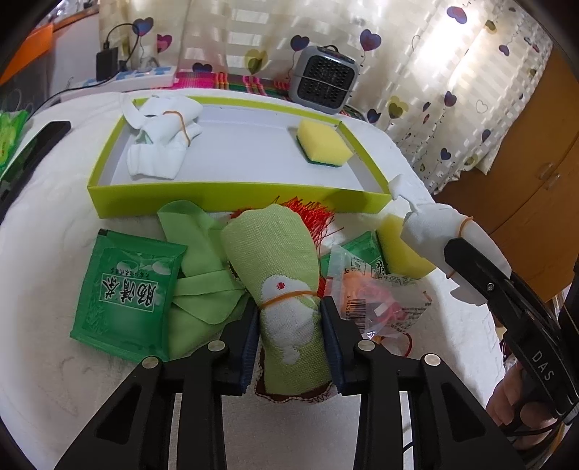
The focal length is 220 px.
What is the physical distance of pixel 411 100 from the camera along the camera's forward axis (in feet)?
1.672

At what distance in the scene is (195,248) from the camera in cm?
13.9

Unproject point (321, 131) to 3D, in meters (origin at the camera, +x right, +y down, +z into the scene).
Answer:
(0.039, -0.136, 0.241)

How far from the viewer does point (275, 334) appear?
9.7cm

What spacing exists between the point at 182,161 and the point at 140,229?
72mm

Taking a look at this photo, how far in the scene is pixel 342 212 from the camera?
221mm

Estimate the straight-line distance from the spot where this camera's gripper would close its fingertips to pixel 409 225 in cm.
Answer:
9.6

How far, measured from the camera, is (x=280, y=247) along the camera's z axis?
0.116 meters

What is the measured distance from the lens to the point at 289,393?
88 millimetres

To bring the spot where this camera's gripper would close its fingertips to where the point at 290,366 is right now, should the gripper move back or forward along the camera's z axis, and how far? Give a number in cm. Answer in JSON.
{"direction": "back", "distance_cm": 3.9}

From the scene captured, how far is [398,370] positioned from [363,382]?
14 millimetres

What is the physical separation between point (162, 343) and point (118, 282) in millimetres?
48

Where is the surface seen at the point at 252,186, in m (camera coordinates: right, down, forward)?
(-0.027, -0.043, 0.156)

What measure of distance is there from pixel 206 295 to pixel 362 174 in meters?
0.227

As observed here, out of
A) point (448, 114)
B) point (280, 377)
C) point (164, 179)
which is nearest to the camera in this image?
point (280, 377)

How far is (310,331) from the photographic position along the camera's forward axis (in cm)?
10.0

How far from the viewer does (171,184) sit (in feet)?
0.427

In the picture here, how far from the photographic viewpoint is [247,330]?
8.8 centimetres

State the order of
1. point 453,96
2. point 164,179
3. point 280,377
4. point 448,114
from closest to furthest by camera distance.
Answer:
point 280,377, point 164,179, point 453,96, point 448,114

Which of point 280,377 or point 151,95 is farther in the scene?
point 151,95

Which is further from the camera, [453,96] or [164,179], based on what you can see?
[453,96]

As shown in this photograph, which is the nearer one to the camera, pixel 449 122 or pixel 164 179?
pixel 164 179

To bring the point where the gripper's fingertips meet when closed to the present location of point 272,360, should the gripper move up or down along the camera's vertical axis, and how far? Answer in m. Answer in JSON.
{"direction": "down", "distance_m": 0.019}

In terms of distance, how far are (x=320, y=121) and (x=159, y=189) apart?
238 mm

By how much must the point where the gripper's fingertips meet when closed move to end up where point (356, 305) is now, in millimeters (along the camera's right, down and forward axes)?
(43, 3, 2)

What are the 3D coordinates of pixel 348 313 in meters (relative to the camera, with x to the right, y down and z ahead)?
(0.037, 0.043, 0.131)

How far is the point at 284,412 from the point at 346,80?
0.494 meters
